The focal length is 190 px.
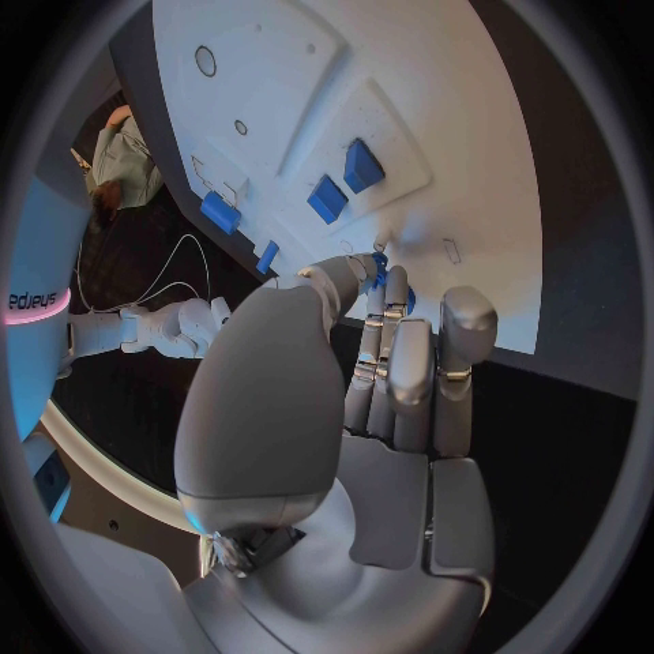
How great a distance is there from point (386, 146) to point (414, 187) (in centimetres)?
2.4

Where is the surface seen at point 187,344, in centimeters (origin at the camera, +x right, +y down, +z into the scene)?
(-32.4, 3.0, 34.8)

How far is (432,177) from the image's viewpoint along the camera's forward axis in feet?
0.26

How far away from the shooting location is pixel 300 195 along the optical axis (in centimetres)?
14.7

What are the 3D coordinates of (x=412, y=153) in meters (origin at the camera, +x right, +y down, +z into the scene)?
(0.041, -0.070, 0.071)

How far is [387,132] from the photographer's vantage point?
0.225 feet

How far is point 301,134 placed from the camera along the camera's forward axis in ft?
0.32

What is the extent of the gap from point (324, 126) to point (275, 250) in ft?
0.59

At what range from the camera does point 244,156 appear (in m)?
0.13

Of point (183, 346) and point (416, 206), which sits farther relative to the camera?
point (183, 346)

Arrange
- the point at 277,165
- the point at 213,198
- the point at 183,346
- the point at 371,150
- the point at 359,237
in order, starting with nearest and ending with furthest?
the point at 371,150 < the point at 277,165 < the point at 359,237 < the point at 213,198 < the point at 183,346

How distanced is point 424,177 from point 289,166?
106 mm

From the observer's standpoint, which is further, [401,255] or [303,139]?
[401,255]

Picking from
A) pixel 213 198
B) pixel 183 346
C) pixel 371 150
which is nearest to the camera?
pixel 371 150

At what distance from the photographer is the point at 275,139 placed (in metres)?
0.10

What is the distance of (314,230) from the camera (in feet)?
0.63

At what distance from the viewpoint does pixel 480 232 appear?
85 millimetres

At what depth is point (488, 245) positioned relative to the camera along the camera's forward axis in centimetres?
8.7

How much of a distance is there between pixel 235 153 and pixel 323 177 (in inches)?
4.14

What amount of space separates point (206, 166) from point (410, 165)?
0.20m

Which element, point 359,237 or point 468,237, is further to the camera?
point 359,237

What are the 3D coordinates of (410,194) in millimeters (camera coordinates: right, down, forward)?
(51, -67, 98)

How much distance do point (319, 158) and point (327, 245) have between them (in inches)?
4.19
